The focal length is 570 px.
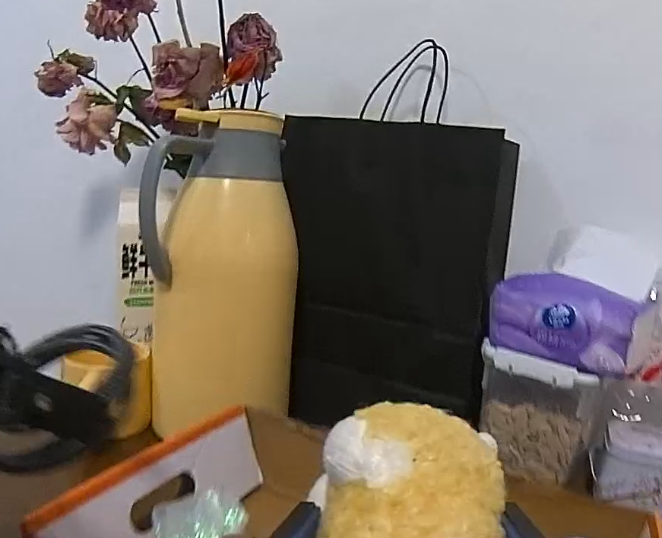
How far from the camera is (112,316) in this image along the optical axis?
89.9 centimetres

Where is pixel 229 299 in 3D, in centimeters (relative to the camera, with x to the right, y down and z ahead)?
(-8.8, 2.5, 48.7)

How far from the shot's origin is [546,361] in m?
0.460

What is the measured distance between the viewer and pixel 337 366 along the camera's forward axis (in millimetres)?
594

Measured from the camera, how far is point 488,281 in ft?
1.692

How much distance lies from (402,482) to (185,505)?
247 mm

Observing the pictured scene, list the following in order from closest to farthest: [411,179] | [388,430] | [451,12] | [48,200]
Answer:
[388,430]
[411,179]
[451,12]
[48,200]

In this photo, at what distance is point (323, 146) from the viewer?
0.600 metres

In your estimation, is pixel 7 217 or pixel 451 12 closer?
pixel 451 12

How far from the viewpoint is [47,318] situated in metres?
0.989

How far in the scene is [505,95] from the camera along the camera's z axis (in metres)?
0.602

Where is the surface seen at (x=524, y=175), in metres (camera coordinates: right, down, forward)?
(0.210, -0.110, 0.599)

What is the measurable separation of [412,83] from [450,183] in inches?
7.52

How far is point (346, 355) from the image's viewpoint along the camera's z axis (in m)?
0.587

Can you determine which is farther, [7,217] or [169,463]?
[7,217]

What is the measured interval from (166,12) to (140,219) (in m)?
0.522

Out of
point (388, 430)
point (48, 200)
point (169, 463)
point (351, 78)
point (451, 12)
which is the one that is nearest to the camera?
point (388, 430)

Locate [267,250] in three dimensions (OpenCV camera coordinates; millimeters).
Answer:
(-56, -17, 498)

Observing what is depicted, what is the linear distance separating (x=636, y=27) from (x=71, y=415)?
0.639 m

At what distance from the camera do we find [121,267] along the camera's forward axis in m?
0.618

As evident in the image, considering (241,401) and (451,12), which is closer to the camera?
(241,401)

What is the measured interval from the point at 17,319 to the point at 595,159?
1.070 m

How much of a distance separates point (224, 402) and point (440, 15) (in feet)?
1.638
